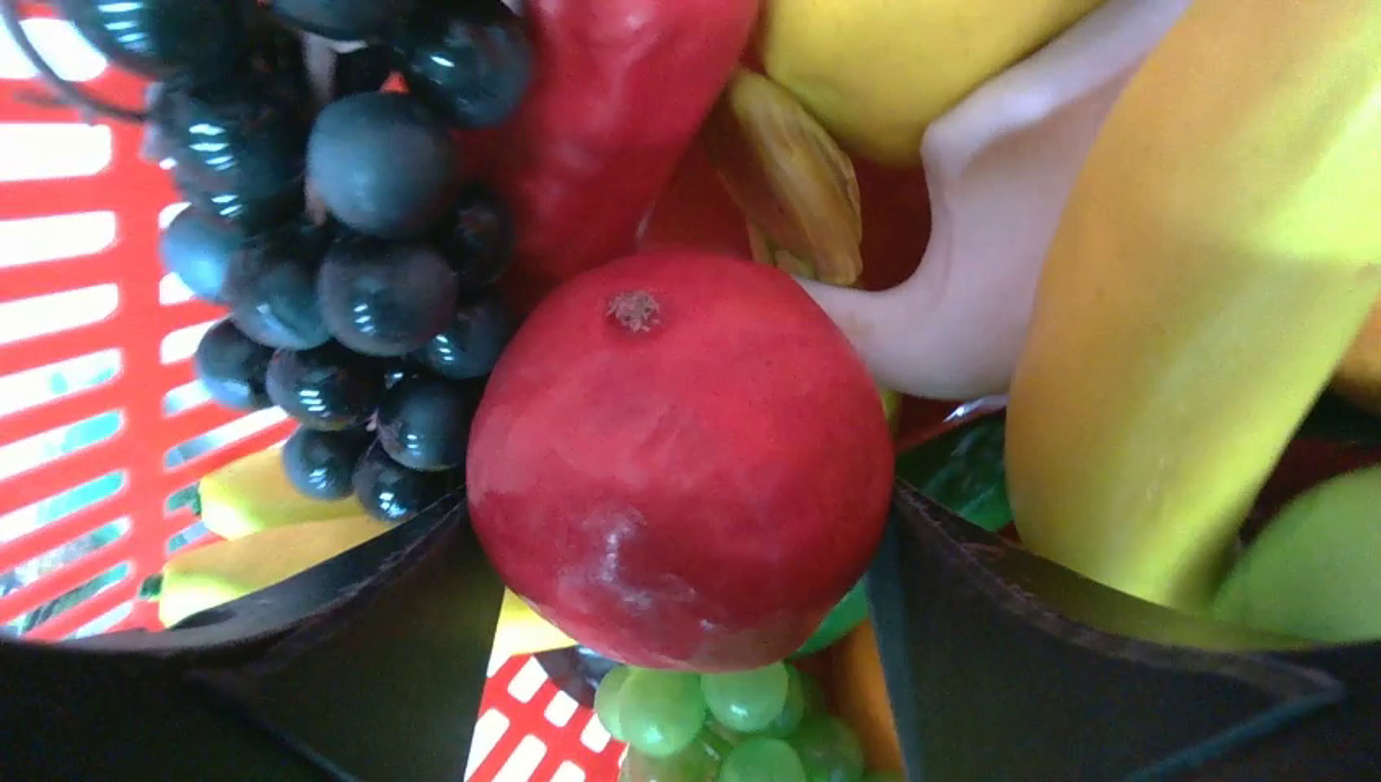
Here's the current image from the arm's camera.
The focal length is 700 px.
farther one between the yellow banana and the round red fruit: round red fruit
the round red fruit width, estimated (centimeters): 6.6
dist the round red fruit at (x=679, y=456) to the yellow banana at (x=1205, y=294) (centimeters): 6.5
